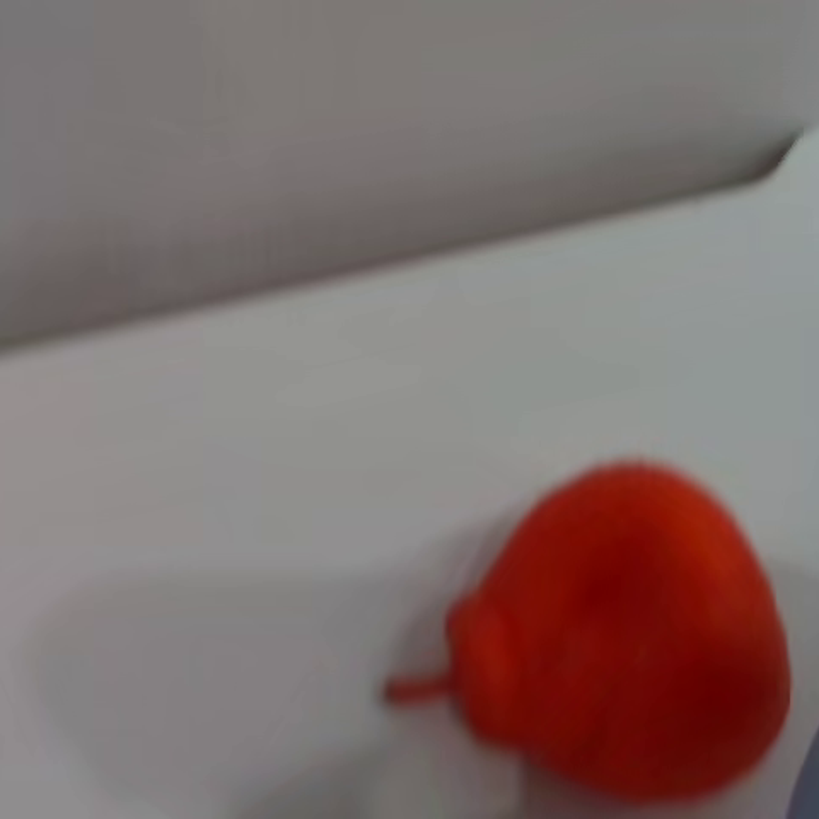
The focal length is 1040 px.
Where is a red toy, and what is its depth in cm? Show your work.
Location: (620, 652)
Opposite edges: (501, 558), (752, 765)
Apparent span = √((752 - 501)² + (765 - 558)²) = 325 px
Physical span ≈ 8.0 cm
Distance = focal length · physical span / apparent span = 1040 · 8.0 / 325 = 25.6 cm
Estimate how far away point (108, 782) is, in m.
0.253
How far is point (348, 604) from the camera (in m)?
0.293
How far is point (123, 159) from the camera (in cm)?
30.5
